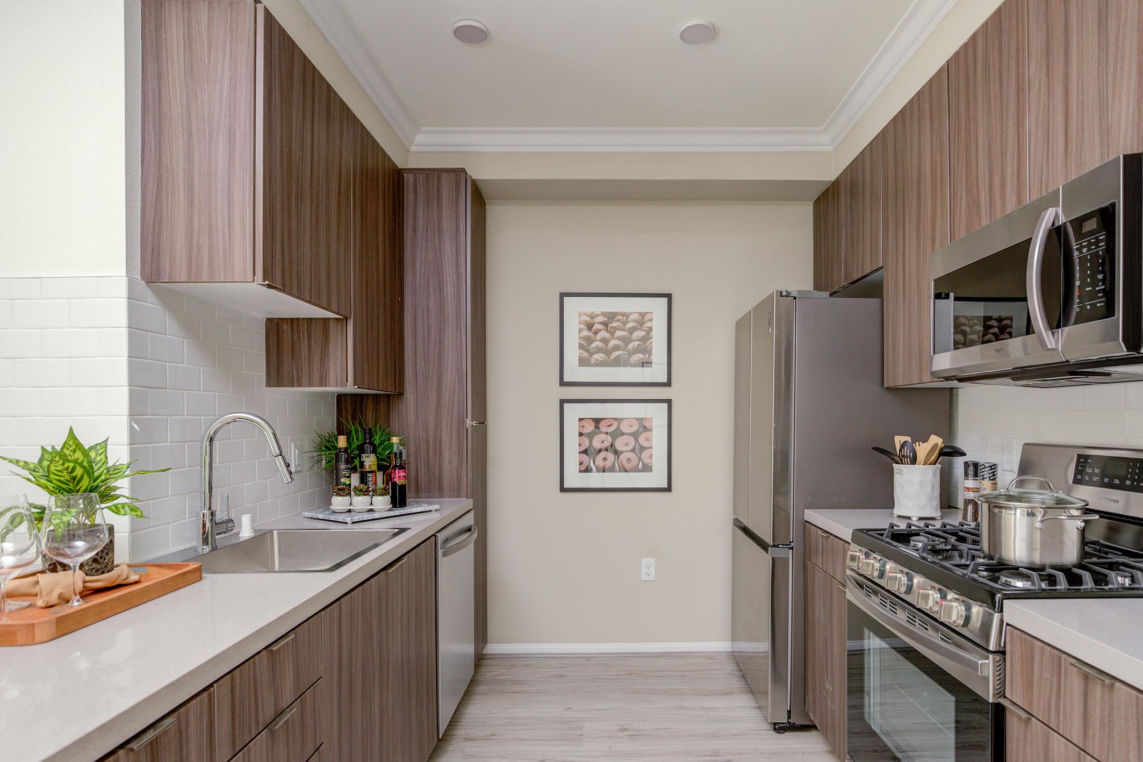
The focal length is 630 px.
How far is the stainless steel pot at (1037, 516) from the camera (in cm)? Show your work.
Edge pixels: (979, 516), (1096, 516)
True size ≈ 25.4 cm
Size in pixels = 1096 − 979 = 117 px
Depth = focal length × true size / size in pixels = 630 × 25.4 / 117 = 136.8 cm
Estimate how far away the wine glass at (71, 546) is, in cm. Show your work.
Edge pixels: (69, 494), (80, 604)
True size ≈ 19.7 cm
Size in pixels = √((80 − 69)² + (604 − 494)²) = 111 px
Depth = focal length × true size / size in pixels = 630 × 19.7 / 111 = 111.8 cm
